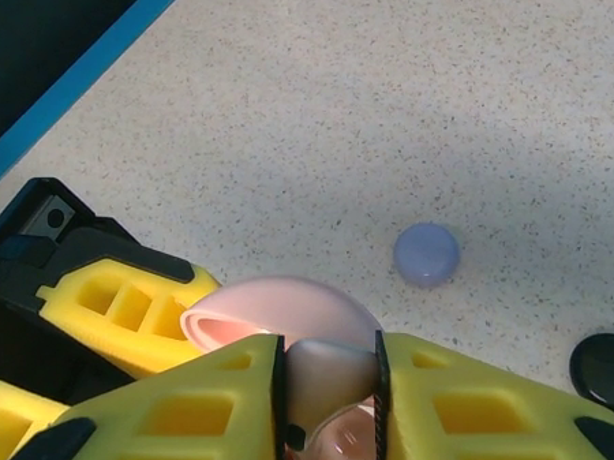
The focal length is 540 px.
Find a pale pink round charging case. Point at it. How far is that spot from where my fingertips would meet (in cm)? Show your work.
Where the fingertips would meet: at (330, 362), depth ≈ 9.3 cm
Pale pink round charging case: at (295, 307), depth ≈ 10.4 cm
Forward = object depth − fingertip depth = 10.4 − 9.3 = 1.1 cm
Right of the fingertips ≈ -0.7 cm
Down from the fingertips ≈ -0.7 cm
Distance = √(forward² + right² + down²) = √(1.1² + (-0.7)² + (-0.7)²) = 1.5 cm
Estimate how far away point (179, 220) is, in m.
0.507
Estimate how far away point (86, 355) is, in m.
0.164
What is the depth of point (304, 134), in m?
0.525
